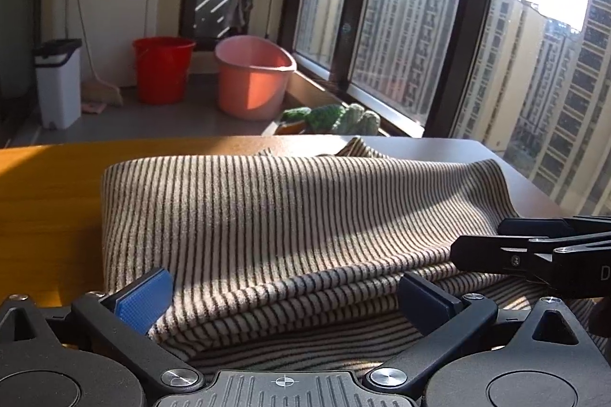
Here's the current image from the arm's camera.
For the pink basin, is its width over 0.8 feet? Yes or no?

Yes.

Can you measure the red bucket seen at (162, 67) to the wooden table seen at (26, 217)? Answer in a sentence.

Measured in 3D, the distance from the red bucket to the wooden table is 5.4 feet.

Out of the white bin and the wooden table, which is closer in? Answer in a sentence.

Between the white bin and the wooden table, the one closer to the camera is the wooden table.

